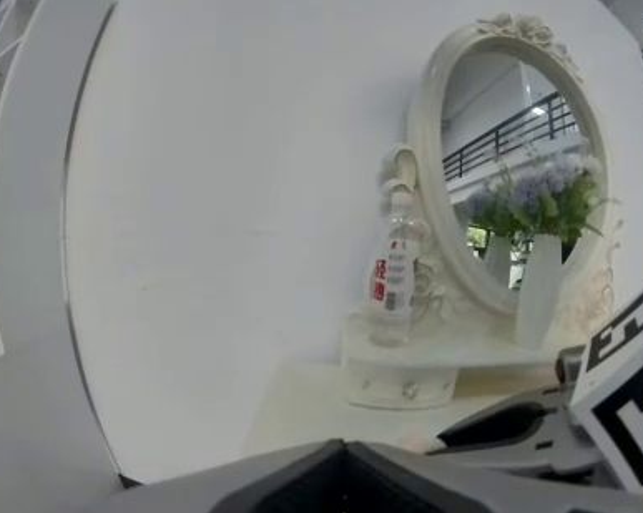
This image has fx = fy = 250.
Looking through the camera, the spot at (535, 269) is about 14.0 in away.
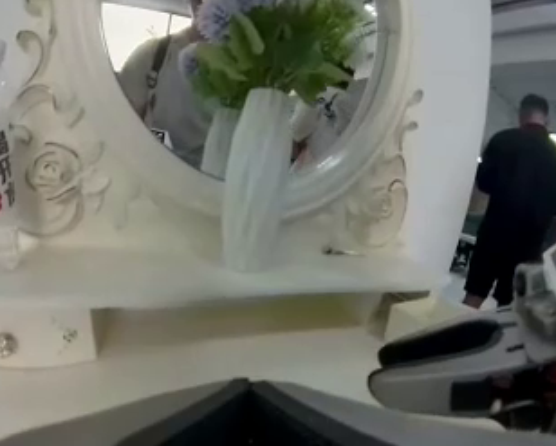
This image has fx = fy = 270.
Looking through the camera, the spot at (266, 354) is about 12.3 in away.
